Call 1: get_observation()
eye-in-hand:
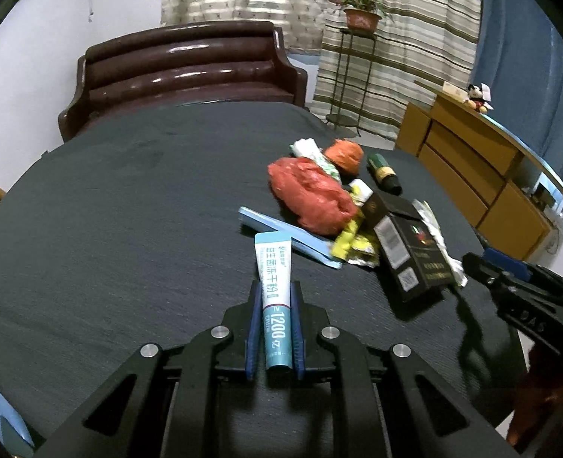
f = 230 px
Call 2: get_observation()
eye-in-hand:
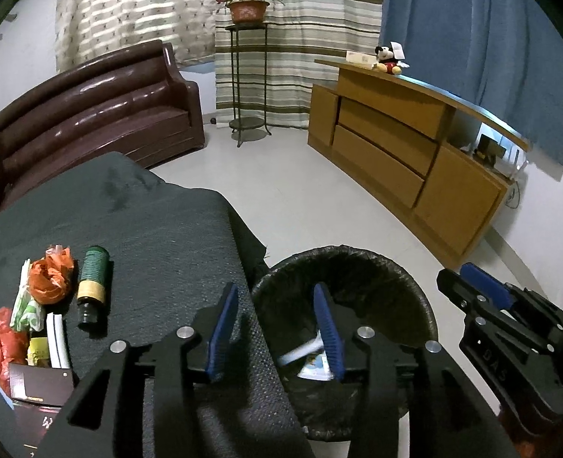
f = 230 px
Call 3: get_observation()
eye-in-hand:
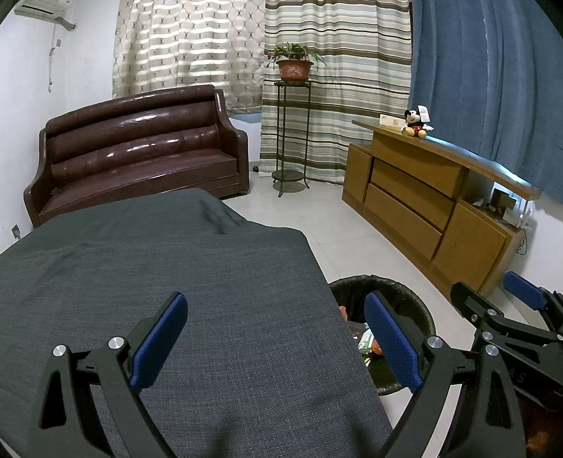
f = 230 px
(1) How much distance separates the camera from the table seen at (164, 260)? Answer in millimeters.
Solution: 300 mm or so.
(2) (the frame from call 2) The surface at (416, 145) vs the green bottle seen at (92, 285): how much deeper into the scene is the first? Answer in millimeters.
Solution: The surface at (416, 145) is farther by 693 mm.
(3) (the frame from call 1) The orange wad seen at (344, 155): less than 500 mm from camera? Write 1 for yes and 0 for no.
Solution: 1
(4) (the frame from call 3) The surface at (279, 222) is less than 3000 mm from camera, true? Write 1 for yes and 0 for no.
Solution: 1
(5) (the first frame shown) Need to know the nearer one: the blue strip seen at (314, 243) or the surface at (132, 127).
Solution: The nearer one is the blue strip seen at (314, 243).
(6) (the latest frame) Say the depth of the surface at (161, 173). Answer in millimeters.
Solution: Close to 1440 mm.
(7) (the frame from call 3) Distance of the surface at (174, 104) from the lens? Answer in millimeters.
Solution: About 1718 mm from the camera.
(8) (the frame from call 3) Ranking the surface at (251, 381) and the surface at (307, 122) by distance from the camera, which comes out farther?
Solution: It's the surface at (307, 122).
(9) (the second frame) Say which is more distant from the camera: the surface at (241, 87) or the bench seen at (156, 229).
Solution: The surface at (241, 87) sits farther back.
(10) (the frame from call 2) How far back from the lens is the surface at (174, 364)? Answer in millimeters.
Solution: Close to 60 mm.
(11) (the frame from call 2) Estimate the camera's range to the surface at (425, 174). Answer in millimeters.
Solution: I'd say 825 mm.
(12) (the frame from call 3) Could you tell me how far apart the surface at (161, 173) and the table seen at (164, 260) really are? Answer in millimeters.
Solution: About 1395 mm.
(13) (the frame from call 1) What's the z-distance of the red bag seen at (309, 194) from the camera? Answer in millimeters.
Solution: Roughly 171 mm from the viewpoint.
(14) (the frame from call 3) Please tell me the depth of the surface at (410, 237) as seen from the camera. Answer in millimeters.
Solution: Looks like 1161 mm.
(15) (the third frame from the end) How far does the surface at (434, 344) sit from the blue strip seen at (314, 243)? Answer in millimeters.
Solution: Estimated: 121 mm.
